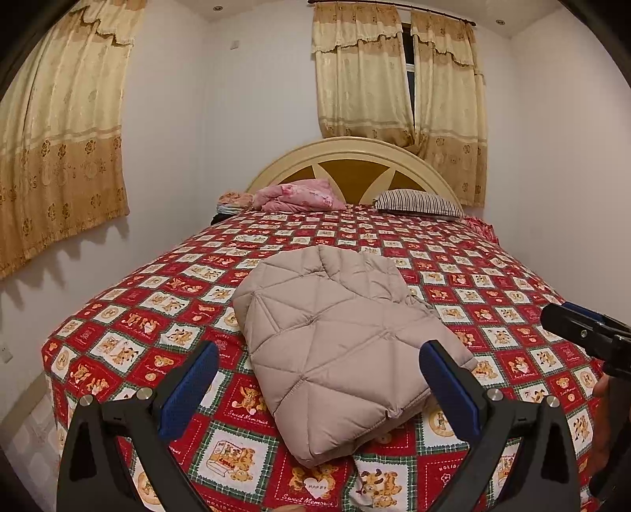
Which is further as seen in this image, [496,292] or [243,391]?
[496,292]

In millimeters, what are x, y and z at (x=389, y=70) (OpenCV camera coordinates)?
(566, -1624, 1400)

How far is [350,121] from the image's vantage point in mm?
1698

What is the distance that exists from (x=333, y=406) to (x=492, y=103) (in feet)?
8.13

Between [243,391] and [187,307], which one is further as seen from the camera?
[187,307]

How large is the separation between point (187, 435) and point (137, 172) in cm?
179.0

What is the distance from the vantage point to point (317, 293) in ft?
1.14

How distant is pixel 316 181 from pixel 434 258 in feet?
3.99

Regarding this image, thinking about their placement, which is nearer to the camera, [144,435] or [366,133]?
[144,435]

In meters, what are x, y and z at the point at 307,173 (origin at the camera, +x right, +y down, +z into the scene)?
(-0.087, -0.791, 1.847)

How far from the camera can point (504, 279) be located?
664mm

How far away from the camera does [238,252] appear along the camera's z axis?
0.83 metres

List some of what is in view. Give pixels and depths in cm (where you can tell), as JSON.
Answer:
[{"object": "bed", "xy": [130, 327], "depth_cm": 40.0}, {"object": "folded quilted jacket", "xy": [339, 339], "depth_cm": 27.1}, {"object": "headboard", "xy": [347, 165], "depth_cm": 177.3}, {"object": "gold curtain", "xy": [59, 149]}]

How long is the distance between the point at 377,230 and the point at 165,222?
1653 millimetres

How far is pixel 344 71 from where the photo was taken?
58.80 inches

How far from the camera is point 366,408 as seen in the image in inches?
7.98

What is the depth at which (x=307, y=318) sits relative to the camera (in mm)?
314

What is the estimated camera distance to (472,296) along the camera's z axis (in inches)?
22.77
